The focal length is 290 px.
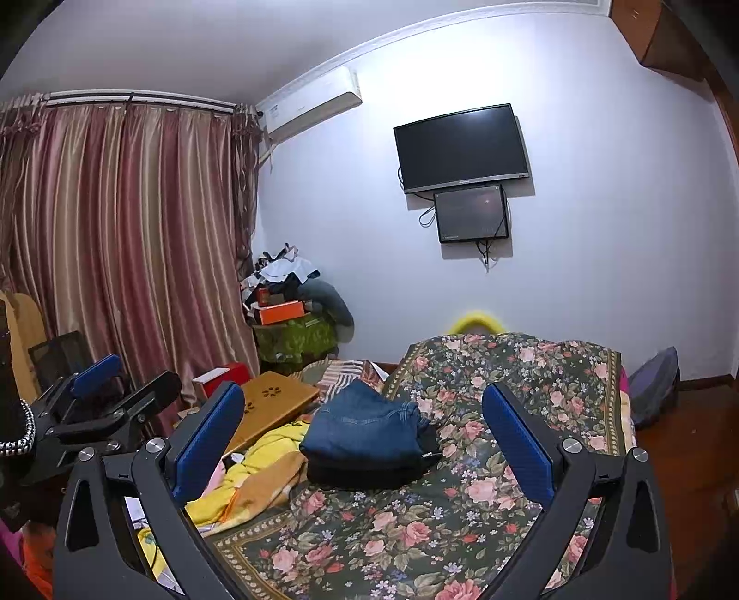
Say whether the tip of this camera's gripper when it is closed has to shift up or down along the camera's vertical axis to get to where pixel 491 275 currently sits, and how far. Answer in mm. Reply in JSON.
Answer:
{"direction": "up", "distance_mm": 206}

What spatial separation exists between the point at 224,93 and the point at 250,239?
1336mm

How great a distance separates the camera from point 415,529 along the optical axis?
341 mm

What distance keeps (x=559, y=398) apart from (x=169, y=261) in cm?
210.6

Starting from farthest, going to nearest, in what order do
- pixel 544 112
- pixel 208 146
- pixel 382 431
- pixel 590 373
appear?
pixel 208 146 > pixel 544 112 > pixel 590 373 > pixel 382 431

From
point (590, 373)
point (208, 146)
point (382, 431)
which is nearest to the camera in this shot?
point (382, 431)

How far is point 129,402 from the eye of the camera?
0.345ft

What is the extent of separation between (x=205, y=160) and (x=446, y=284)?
6.365 ft

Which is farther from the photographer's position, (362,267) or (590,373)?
(362,267)

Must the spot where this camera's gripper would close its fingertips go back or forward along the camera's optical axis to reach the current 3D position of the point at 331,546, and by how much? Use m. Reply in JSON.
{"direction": "forward", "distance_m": 0.219}

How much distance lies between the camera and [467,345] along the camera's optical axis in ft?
2.96

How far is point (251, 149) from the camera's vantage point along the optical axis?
203.5 cm

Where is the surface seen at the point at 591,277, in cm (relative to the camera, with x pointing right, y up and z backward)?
(123.8, 15.0, -114.9)

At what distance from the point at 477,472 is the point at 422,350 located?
526 mm

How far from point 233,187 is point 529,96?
85.98 inches

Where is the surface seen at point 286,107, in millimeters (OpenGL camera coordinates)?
(-567, 1531, -1766)

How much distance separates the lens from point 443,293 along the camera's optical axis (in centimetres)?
165.2

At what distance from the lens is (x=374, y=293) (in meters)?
1.90

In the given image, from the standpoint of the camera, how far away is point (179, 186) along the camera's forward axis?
61.76 inches

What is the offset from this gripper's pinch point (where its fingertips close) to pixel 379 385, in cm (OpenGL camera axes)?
(8.4, -31.0, -108.2)

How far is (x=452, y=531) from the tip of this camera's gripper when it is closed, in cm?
38.9

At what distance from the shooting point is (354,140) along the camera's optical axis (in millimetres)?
1708

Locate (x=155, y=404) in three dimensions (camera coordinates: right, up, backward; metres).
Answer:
(-0.109, -0.053, -0.116)

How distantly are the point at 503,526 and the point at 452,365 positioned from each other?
0.58 metres

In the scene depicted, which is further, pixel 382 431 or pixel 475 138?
pixel 475 138

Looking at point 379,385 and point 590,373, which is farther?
point 379,385

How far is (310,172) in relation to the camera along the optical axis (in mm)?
1948
